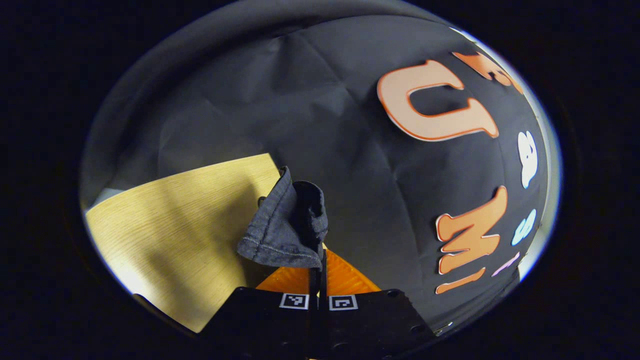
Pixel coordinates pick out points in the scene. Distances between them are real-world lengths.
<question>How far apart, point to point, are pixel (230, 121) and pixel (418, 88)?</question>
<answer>About 65.3 cm, straight-line.</answer>
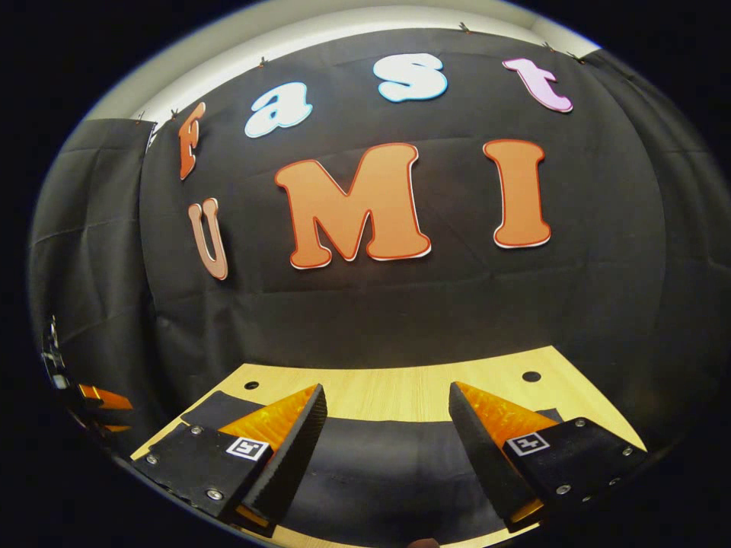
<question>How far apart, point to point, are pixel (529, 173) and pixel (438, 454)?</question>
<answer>About 73.1 cm, straight-line.</answer>
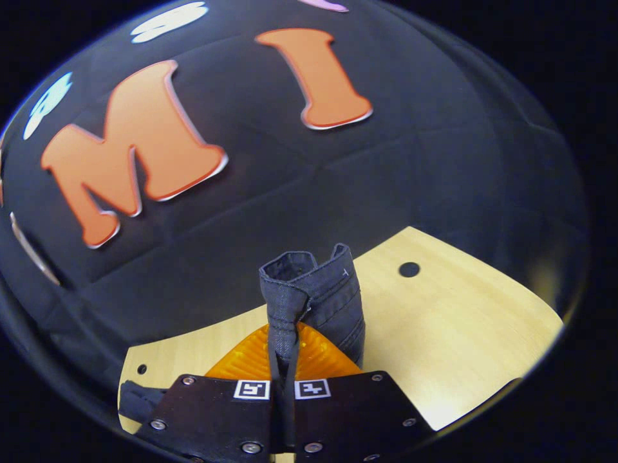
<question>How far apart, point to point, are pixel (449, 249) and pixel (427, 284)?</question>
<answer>About 15.1 cm, straight-line.</answer>
